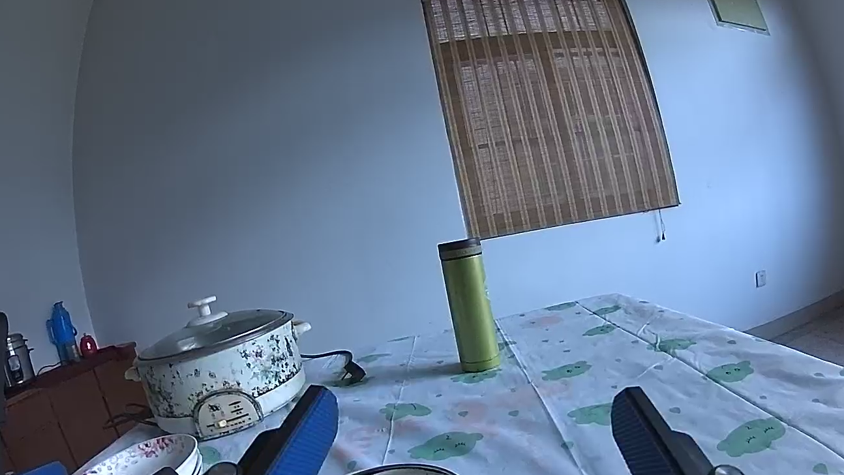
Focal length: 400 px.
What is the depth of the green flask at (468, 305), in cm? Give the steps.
Physical size ≈ 5.8 cm
Endpoints: (449, 309), (490, 302)
Apparent size = √((490 − 449)² + (309 − 302)²) = 42 px
Depth = focal length × physical size ÷ apparent size = 400 × 5.8 ÷ 42 = 55.2 cm
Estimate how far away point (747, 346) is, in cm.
41.1
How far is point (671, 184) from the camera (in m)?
1.962
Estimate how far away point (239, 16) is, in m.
1.672
